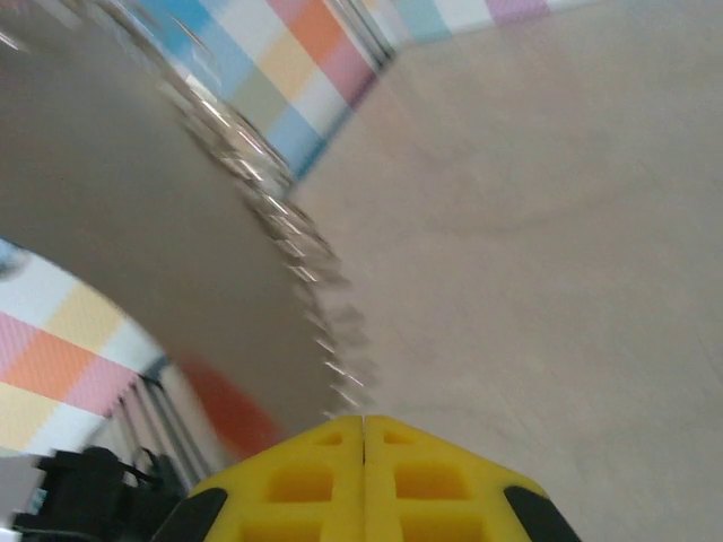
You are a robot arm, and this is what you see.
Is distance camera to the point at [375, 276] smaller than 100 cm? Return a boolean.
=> True
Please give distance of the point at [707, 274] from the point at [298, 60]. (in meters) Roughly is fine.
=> 0.69 m.
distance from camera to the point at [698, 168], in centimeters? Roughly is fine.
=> 34 cm.
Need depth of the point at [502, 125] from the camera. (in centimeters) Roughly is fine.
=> 51 cm.
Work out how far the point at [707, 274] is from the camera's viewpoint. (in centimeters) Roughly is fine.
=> 30 cm.
